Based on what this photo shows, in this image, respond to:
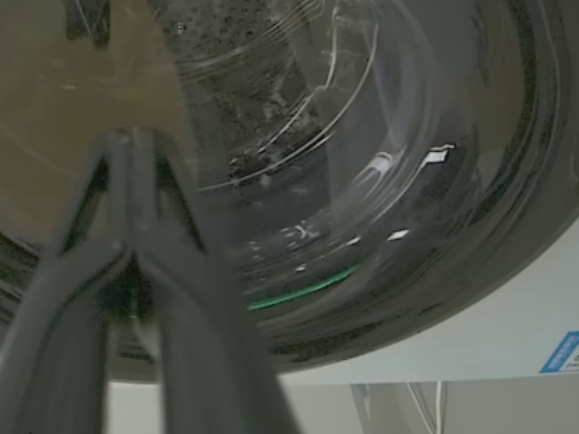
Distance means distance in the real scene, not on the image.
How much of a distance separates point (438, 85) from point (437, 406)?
3.195 feet

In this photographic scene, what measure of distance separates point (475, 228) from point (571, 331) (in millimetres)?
227

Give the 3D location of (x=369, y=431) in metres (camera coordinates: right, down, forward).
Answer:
(0.156, 0.451, 1.635)

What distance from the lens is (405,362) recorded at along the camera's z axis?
0.66m

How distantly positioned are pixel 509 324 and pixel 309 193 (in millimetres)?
226

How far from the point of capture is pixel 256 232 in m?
0.55

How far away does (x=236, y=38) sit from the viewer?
431mm

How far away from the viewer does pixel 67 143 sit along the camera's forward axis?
45.2 centimetres

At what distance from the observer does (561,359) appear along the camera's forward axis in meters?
0.71

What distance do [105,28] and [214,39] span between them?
71mm

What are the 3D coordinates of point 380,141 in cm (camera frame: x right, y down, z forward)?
(5.7, -5.1, 47.8)

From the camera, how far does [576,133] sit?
0.44 metres

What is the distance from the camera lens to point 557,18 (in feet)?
1.25

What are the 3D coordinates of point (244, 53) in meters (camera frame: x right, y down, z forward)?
(-0.028, -0.105, 0.443)

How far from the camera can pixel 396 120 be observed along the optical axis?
0.46 m

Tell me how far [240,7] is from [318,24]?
48 mm

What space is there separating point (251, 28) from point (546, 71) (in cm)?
16.4

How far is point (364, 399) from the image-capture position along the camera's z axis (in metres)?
1.66
